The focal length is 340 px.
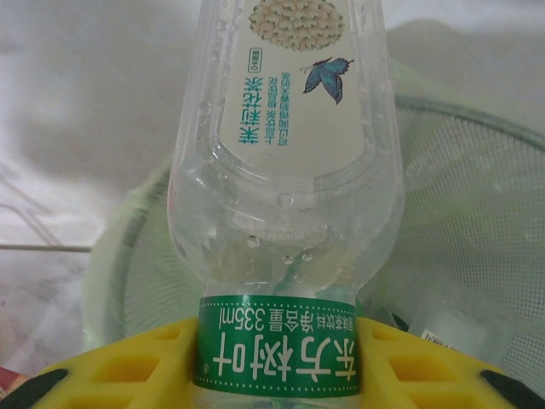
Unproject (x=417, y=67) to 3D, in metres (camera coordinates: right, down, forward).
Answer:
(0.122, -0.117, 0.279)

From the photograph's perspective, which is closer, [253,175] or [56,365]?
[56,365]

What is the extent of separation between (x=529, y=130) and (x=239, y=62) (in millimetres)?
198

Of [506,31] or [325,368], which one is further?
[506,31]

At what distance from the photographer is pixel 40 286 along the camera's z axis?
48.9 cm

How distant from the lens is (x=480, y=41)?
0.260 meters

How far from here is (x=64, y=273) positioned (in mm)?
502

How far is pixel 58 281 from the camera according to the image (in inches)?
19.39

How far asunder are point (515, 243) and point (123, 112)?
0.351 meters

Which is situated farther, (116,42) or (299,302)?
(116,42)

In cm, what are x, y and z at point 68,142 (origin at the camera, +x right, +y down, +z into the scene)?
(-22.7, -7.2, 37.0)

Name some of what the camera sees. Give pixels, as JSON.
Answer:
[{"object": "green label band", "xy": [278, 346]}]

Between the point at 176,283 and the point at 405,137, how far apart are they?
7.58 inches

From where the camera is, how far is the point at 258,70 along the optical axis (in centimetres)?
9.6

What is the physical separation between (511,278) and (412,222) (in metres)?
0.087

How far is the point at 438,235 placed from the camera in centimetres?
27.6

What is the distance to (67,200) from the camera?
17.71 inches

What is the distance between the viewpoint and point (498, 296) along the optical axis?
227 mm
